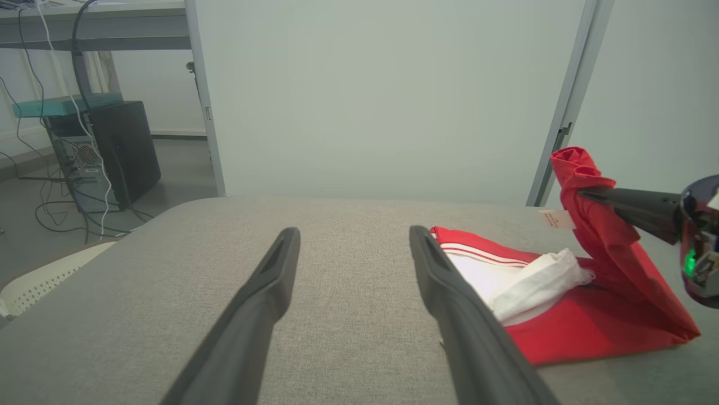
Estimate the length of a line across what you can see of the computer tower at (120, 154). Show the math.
Physical size: about 46.0 cm
Endpoints: (62, 169), (153, 146)
Size in pixels = sqrt((153 - 62)^2 + (169 - 146)^2) = 94 px
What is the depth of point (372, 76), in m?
0.733
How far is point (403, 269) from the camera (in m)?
0.340
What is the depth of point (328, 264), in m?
0.348
